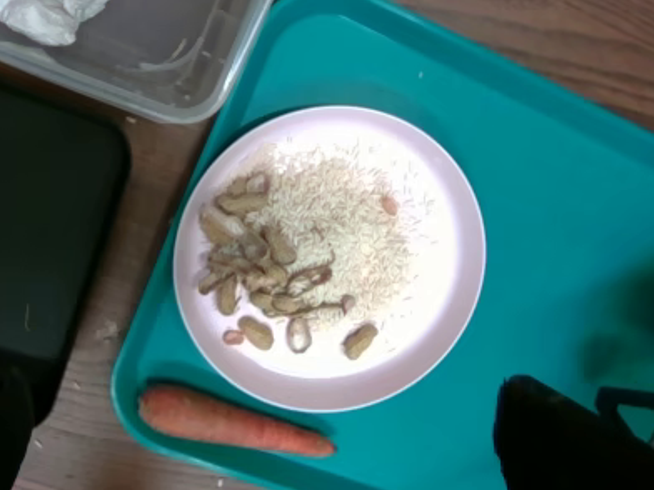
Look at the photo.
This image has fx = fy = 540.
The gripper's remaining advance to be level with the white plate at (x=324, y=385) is 187 millimetres.
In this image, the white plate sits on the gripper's right.
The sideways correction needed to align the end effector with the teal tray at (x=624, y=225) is 239 millimetres to the right.
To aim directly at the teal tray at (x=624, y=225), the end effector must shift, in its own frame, down.
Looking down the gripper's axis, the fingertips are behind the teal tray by 244 millimetres.
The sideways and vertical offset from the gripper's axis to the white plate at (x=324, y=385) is 38 millimetres to the right and 182 millimetres down.
